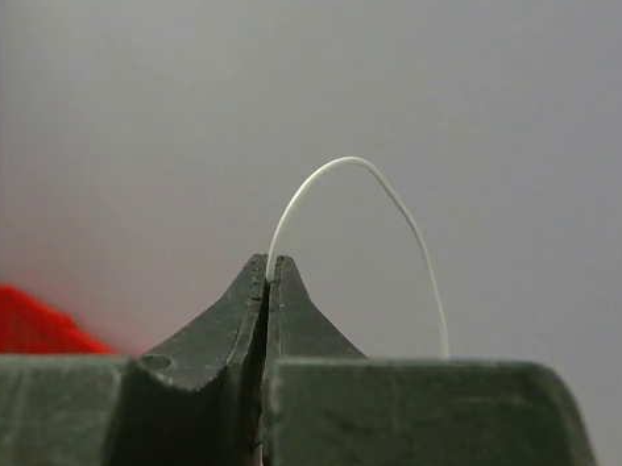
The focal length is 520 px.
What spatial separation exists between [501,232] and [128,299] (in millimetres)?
500

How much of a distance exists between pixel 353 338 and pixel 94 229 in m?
0.40

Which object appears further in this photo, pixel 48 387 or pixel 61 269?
pixel 61 269

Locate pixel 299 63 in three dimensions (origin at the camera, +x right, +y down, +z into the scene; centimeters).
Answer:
(-1.2, -17.1, 51.4)

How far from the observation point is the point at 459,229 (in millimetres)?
483

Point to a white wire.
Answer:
(347, 159)

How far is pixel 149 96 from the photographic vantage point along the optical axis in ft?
2.00

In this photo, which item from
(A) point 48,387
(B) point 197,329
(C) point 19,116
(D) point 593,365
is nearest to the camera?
(A) point 48,387

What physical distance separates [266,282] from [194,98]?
1.660 ft

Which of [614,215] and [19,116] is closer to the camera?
[614,215]

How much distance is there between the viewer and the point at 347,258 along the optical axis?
0.55 m

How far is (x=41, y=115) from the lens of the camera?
70.2cm

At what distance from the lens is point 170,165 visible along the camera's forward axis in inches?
24.50

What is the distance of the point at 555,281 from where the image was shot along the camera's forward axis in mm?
457

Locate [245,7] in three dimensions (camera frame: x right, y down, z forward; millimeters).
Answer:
(-68, -236, 524)

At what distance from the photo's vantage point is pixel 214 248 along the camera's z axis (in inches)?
24.58

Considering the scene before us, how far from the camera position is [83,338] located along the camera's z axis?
753 millimetres

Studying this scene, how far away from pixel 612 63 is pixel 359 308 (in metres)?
0.32
